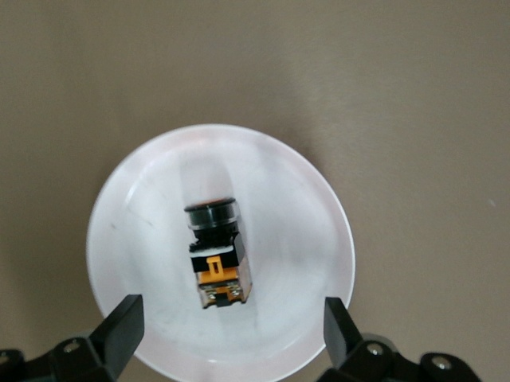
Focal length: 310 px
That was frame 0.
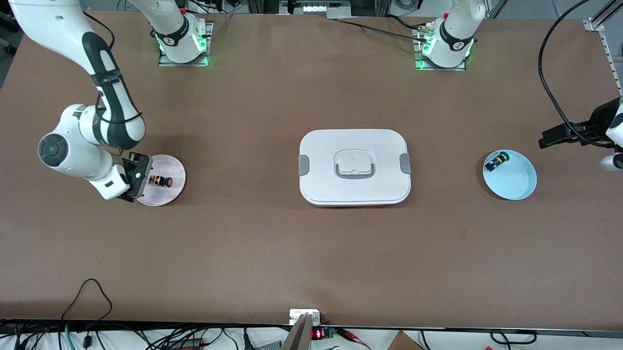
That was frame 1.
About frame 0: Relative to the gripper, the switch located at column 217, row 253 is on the left.
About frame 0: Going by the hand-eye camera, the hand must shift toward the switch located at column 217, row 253 up.
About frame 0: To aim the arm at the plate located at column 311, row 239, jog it 5 centimeters to the right and 2 centimeters up.
